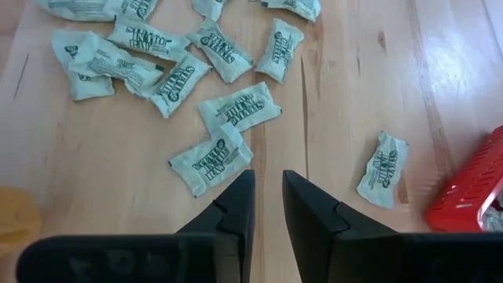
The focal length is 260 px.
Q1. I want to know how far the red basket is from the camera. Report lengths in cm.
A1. The red basket sits about 17.3cm away.

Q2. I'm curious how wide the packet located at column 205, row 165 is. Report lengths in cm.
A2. 3.0cm wide.

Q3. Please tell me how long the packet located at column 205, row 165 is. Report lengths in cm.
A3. around 4.9cm

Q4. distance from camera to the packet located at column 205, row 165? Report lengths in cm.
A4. Roughly 18.1cm.

